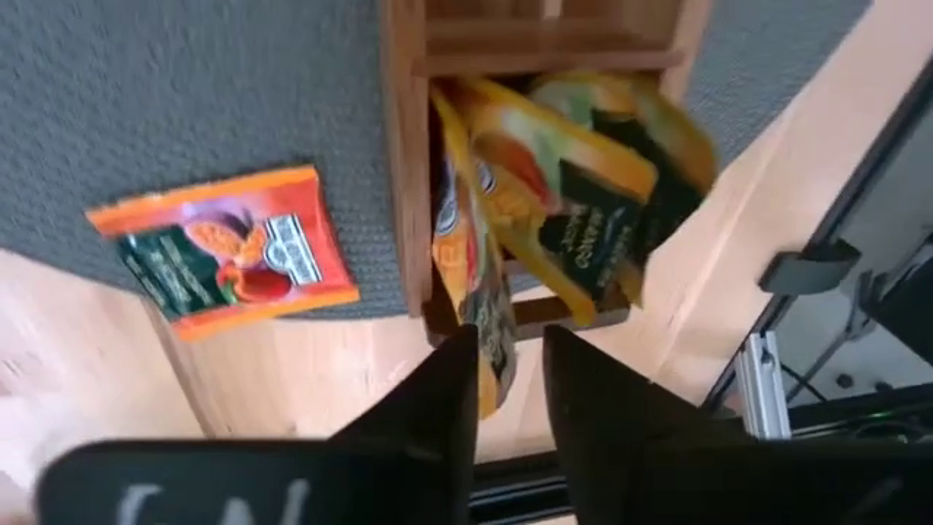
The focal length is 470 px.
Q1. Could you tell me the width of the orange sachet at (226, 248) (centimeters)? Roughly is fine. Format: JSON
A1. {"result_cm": 7}

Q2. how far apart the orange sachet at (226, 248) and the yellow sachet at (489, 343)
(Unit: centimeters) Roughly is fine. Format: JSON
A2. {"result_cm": 12}

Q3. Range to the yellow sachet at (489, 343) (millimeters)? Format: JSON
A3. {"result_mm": 115}

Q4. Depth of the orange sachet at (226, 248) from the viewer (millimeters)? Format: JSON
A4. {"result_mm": 176}

